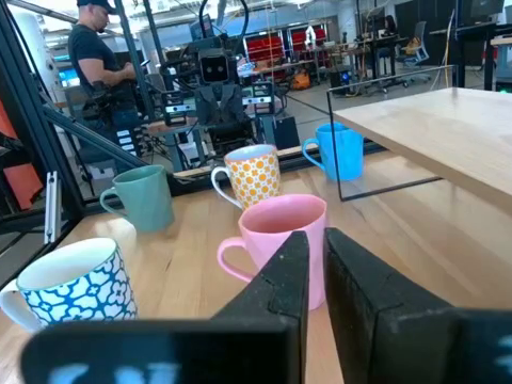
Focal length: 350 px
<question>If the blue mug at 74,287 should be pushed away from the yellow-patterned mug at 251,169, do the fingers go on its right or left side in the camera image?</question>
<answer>Right</answer>
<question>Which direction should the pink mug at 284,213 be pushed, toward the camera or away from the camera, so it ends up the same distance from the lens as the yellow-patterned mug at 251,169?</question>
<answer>Away from the camera</answer>
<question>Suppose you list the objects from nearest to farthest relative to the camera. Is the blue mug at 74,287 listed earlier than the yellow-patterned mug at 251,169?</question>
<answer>Yes</answer>
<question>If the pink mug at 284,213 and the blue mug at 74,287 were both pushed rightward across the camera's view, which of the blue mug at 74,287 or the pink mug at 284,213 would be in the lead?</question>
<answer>The pink mug</answer>
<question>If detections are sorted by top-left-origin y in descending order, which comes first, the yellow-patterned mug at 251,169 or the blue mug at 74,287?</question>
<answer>The blue mug</answer>
